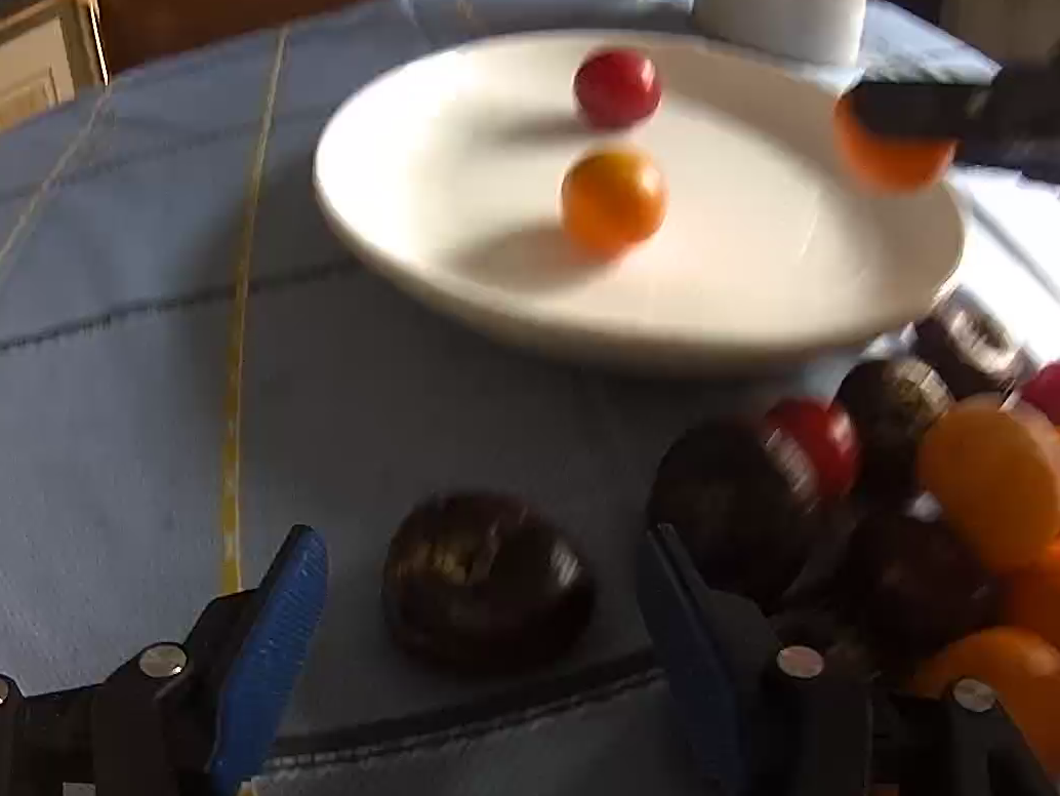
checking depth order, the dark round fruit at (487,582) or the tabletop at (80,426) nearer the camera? Of the two, the dark round fruit at (487,582) and the tabletop at (80,426), the one nearest the camera is the dark round fruit.
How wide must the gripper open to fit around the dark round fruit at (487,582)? To fit around the dark round fruit at (487,582), the fingers should spread 4.5 cm.
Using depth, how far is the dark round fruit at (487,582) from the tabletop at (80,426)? Going straight from the dark round fruit at (487,582) to the tabletop at (80,426) covers 15.5 cm.
